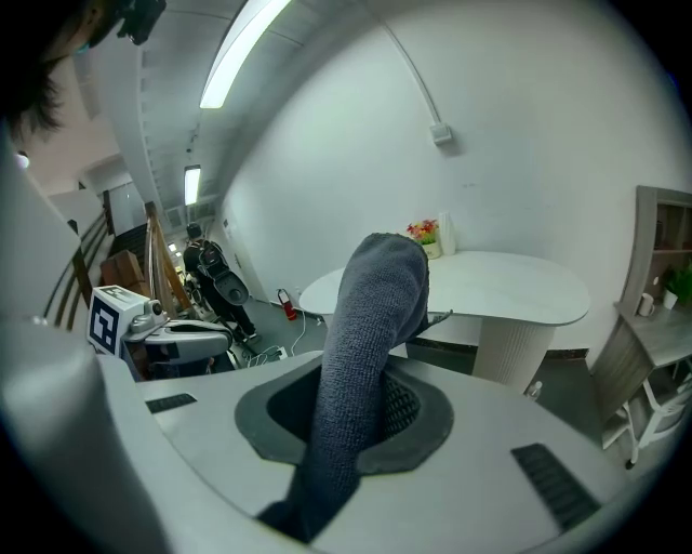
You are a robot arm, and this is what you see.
Input: How much deeper does the spot at <279, 246> sit in the image than the spot at <492, 347>? Roughly is fine. Tell me briefly.
Output: Just about 135 cm.
Input: how much further back is the spot at <223, 146> compared to the spot at <359, 303>
Roughly is fine. Tell me briefly.
Output: by 149 cm
Input: Depth of the spot at <311, 355> from the viewer? Roughly is fine. Tell me briefly.
Output: It's roughly 9 cm from the lens.
Input: Please identify which of the spot at <215, 346> and the spot at <321, 405> is nearest the camera. Tell me briefly.
Output: It's the spot at <321, 405>.
